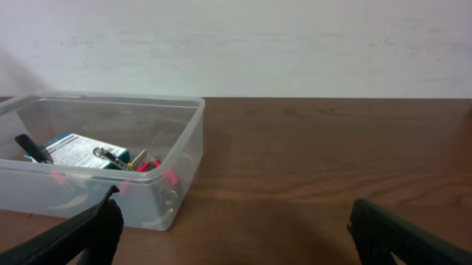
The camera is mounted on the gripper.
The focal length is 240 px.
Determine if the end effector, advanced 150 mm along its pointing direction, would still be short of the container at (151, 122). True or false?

true

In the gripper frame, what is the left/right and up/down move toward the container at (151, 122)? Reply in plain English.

The gripper should go 141 mm left and 83 mm down.

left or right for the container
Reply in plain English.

left

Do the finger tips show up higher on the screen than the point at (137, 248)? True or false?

True.

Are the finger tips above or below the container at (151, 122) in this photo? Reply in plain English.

The finger tips appear below the container at (151, 122) in the photo.

